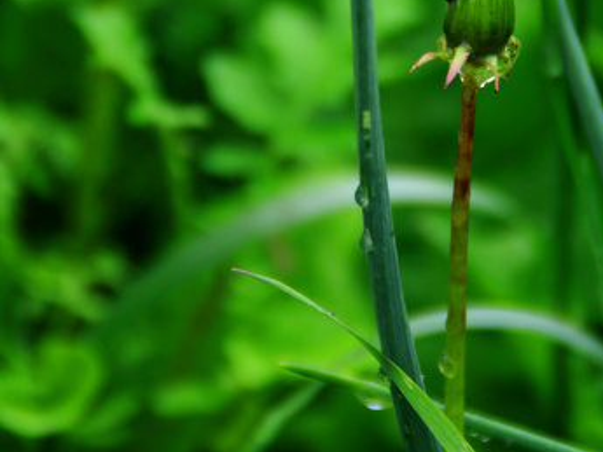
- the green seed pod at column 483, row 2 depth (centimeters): 16.4
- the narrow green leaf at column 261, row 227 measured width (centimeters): 0.4
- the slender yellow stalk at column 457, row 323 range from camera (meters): 0.173
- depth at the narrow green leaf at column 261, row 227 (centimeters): 24.3
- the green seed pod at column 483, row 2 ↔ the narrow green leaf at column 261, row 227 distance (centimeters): 8.8
